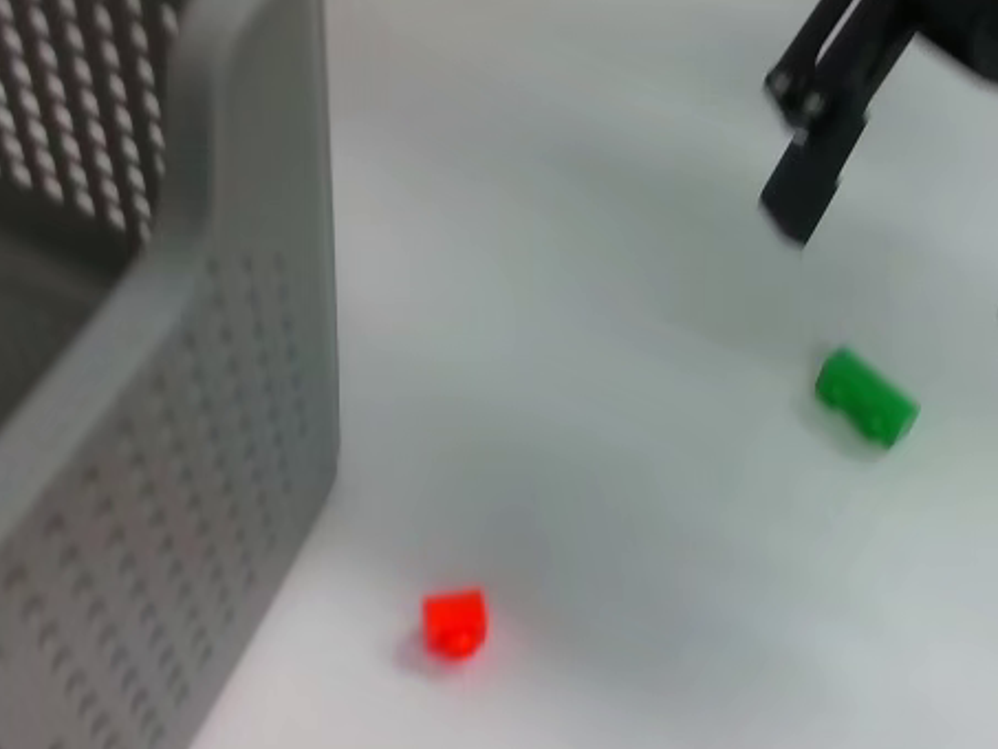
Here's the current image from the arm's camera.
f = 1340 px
Prompt: The small red block at (457,615) width?
Response: roughly 15 mm

Prompt: Which of the grey-green storage bin and the small red block at (457,615) is at the front, depth-wise?
Response: the grey-green storage bin

